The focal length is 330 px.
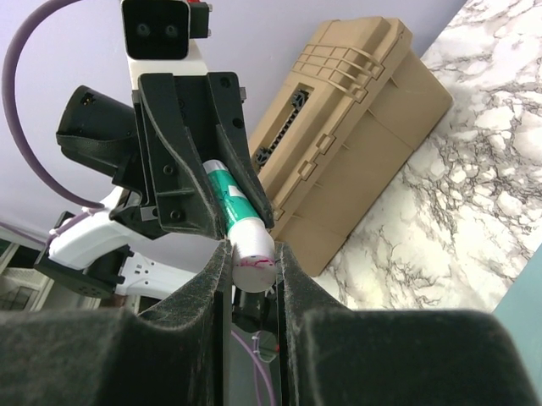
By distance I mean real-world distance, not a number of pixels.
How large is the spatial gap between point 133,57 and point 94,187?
607 millimetres

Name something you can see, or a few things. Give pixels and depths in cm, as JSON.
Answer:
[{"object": "tan tool case", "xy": [356, 127], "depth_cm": 51.2}]

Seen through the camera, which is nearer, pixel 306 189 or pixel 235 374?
pixel 235 374

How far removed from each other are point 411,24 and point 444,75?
0.539ft

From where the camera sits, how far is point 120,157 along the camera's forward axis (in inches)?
11.31

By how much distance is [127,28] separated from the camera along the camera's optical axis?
0.687ft

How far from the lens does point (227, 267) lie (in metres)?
0.113

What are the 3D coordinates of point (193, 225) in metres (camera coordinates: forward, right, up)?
(0.195, -0.047, -0.012)

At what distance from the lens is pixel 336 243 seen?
0.630 m

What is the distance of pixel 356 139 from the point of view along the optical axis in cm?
52.4

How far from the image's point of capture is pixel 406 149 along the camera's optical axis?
57.4cm

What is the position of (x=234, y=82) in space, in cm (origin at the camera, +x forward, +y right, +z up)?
(22.6, -2.7, 8.4)

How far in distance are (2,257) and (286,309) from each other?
9.697 ft

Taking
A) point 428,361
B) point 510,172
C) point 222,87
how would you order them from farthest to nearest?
point 510,172 → point 222,87 → point 428,361

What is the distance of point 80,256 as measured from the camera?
46.1cm

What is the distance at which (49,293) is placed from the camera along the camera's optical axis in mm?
2432

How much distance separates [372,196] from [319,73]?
235 millimetres

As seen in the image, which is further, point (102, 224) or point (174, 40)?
point (102, 224)
